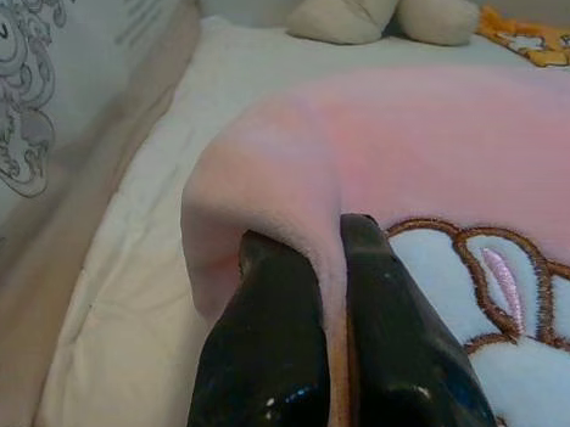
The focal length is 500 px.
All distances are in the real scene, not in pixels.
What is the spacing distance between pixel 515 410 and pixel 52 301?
1.264ft

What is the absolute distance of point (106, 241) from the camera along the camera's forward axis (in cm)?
47.4

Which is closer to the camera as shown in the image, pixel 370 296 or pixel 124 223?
pixel 370 296

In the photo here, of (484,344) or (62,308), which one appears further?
(62,308)

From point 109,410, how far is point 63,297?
0.112 meters

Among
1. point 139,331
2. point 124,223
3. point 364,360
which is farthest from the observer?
point 124,223

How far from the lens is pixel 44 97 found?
1.447 ft

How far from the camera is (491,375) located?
0.088 metres

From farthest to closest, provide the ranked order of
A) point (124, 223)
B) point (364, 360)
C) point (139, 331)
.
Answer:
point (124, 223)
point (139, 331)
point (364, 360)

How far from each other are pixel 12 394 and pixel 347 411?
0.326 m

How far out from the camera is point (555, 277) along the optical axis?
110 mm

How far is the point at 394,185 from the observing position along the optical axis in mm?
123

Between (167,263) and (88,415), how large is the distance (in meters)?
0.156

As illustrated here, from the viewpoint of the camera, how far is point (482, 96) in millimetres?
141

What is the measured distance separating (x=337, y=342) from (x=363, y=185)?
60mm

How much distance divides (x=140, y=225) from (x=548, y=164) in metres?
0.431

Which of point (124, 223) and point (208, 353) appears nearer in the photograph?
point (208, 353)

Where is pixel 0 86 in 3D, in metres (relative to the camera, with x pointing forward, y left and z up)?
(0.372, 0.218, 0.097)

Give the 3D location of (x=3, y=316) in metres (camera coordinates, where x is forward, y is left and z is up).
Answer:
(0.358, 0.204, -0.075)

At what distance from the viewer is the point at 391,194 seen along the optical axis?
4.78 inches

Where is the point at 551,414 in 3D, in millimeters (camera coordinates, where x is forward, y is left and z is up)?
(84, -44, -33)

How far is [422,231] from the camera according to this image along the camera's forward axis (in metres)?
0.113

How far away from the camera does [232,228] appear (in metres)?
0.093
